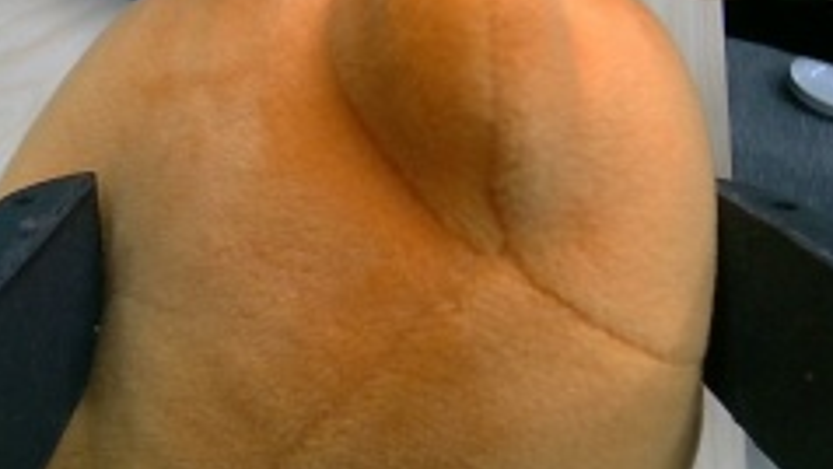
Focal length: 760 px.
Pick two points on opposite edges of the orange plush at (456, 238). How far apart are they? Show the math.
True size: about 6.6 cm
Edges: (110, 238), (712, 238)
Apparent size = 712 - 110 = 602 px
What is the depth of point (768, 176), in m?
1.29
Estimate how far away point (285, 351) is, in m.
0.07
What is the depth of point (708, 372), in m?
0.09
